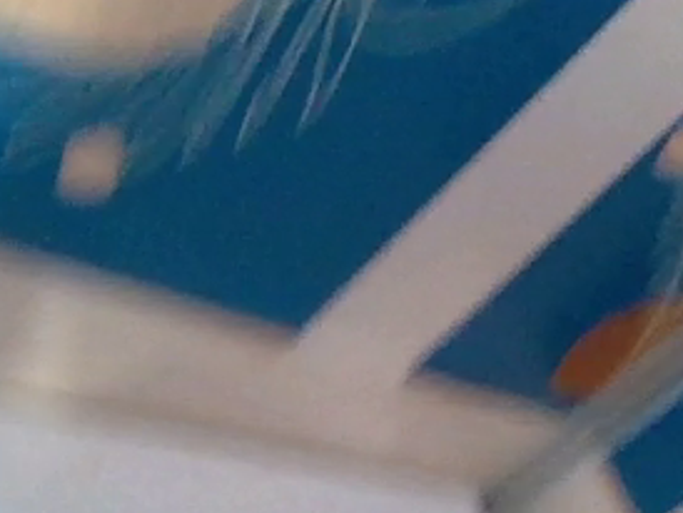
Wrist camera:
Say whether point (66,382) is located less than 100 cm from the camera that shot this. Yes
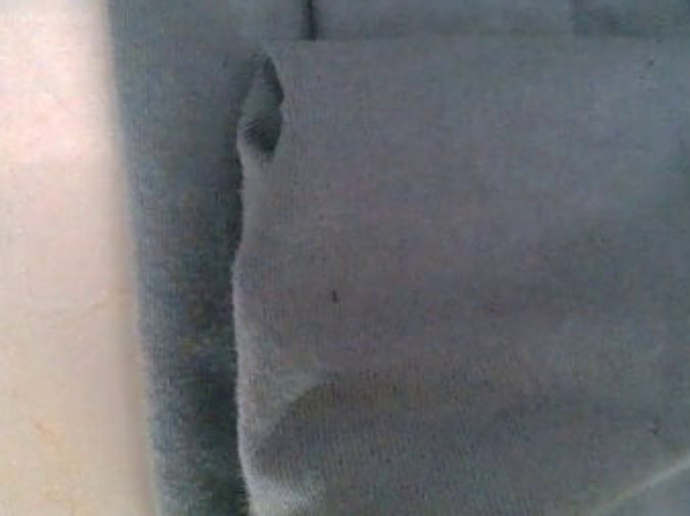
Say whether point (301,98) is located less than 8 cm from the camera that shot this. No
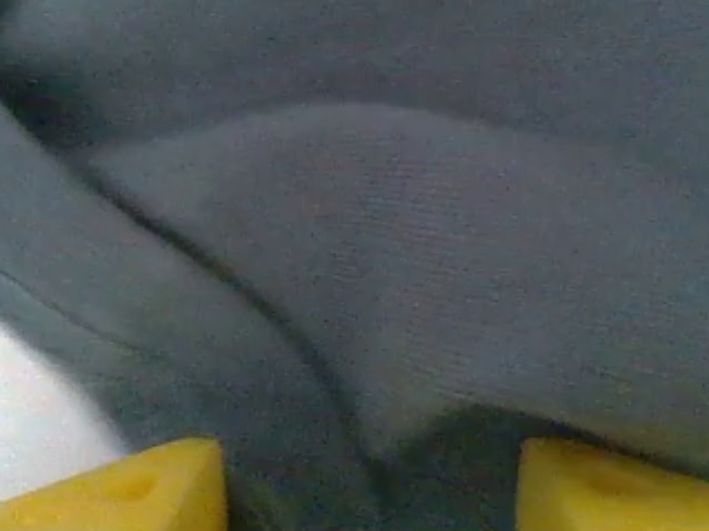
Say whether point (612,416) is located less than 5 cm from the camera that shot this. No
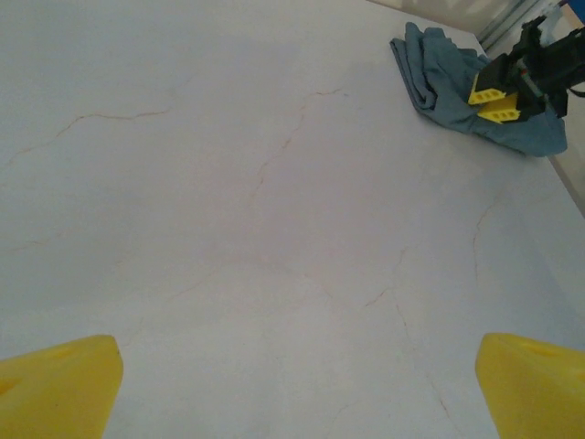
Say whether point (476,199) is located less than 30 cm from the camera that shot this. No
